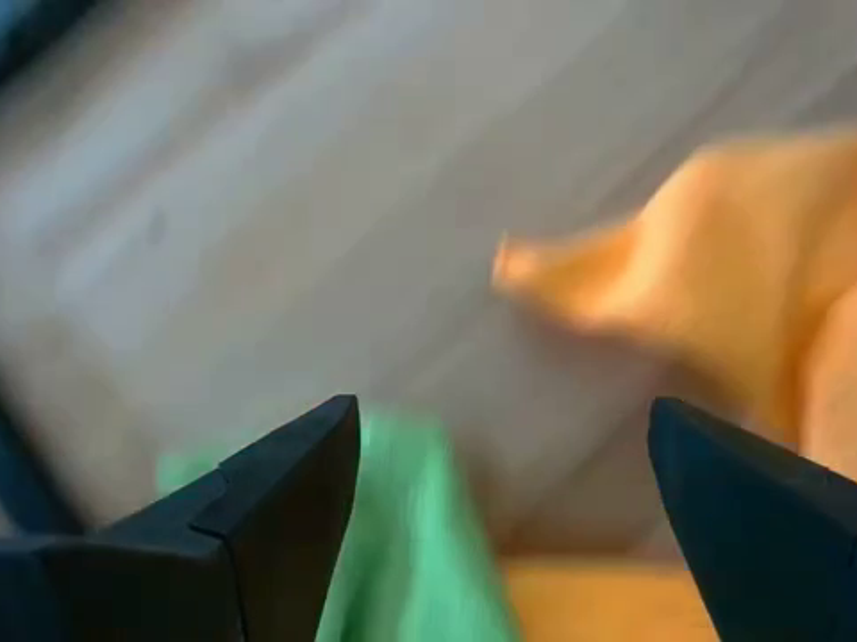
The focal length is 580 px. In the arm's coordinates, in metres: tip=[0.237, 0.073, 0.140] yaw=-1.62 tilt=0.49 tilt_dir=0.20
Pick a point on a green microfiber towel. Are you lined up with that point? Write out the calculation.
Green microfiber towel: at (411, 534)
Going straight down, the gripper lands at: (527, 408)
Offset right in the picture ≈ -0.042 m
Offset up in the picture ≈ -0.044 m
Picture right, in the arm's axes = (cos(yaw), sin(yaw)) = (cos(-1.62), sin(-1.62)) = (-0.049, -0.999)
Picture up, in the arm's axes = (-sin(yaw), cos(yaw)) = (0.999, -0.049)
Move = offset right × picture right + offset up × picture up = -0.042 × (-0.049, -0.999) + (-0.044) × (0.999, -0.049) = (-0.042, 0.044) m
New position = tip + move = (0.237, 0.073) + (-0.042, 0.044) = (0.195, 0.117) m
Length of the move = √((-0.042)² + 0.044²) = 0.061 m
Lined up (within 0.02 m)? 0.061 ≥ 0.02, so no
